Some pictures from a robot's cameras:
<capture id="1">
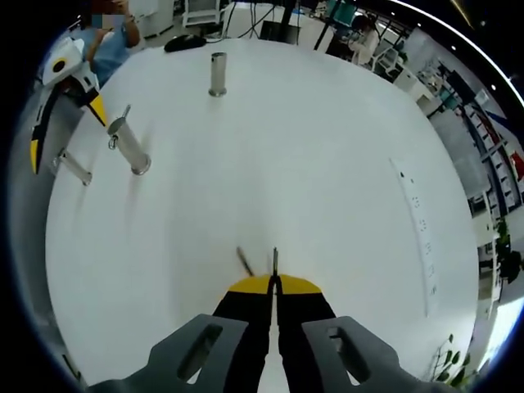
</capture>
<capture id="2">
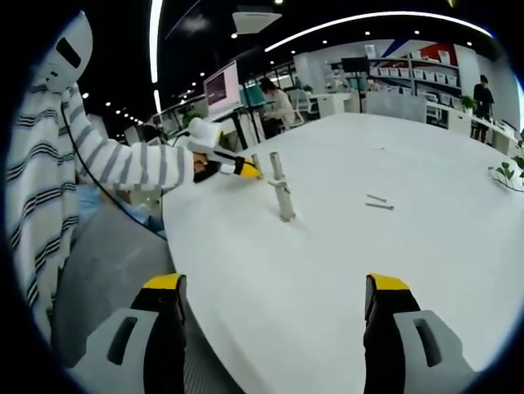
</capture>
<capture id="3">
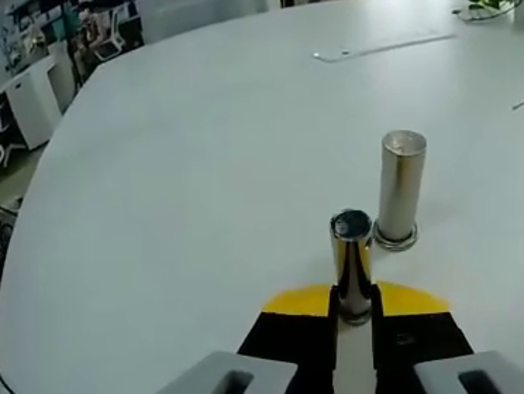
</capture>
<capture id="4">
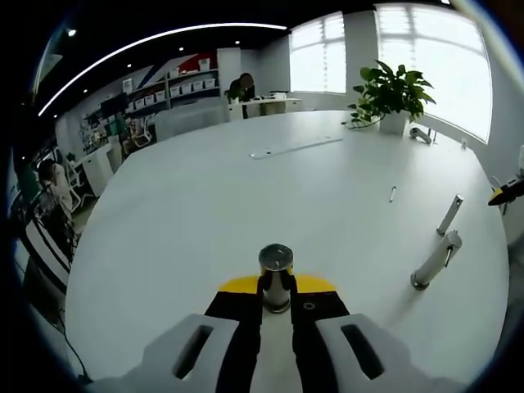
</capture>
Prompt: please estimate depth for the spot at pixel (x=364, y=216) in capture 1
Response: 183 mm

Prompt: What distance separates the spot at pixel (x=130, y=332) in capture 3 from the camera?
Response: 148 mm

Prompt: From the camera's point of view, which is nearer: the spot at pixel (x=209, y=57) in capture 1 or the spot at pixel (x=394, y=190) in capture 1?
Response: The spot at pixel (x=394, y=190) in capture 1

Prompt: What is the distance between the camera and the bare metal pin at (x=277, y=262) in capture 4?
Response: 96 mm

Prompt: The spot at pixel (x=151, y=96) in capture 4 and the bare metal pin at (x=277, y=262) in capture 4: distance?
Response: 5222 mm

